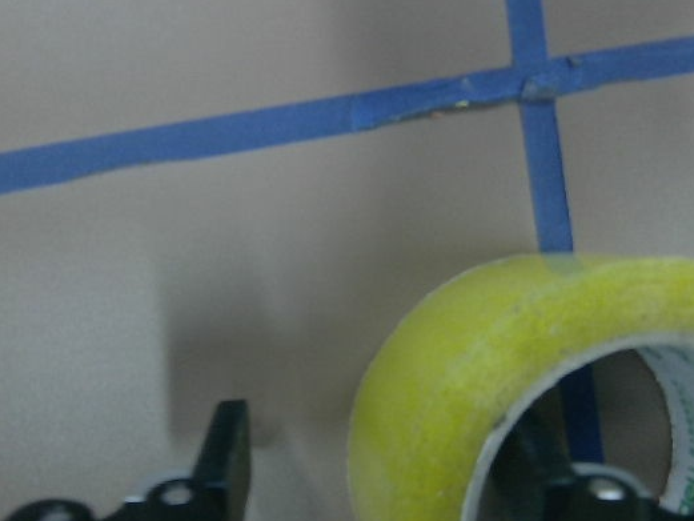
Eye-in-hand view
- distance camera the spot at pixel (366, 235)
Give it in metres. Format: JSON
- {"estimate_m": 0.161}
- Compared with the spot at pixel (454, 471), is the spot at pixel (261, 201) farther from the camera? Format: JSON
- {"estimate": true}
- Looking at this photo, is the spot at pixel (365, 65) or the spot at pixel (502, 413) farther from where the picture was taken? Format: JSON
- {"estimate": "spot at pixel (365, 65)"}
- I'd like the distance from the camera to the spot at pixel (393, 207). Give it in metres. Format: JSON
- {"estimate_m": 0.162}
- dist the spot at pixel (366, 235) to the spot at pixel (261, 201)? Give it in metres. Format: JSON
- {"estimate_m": 0.028}
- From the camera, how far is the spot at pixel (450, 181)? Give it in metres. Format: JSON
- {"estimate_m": 0.164}
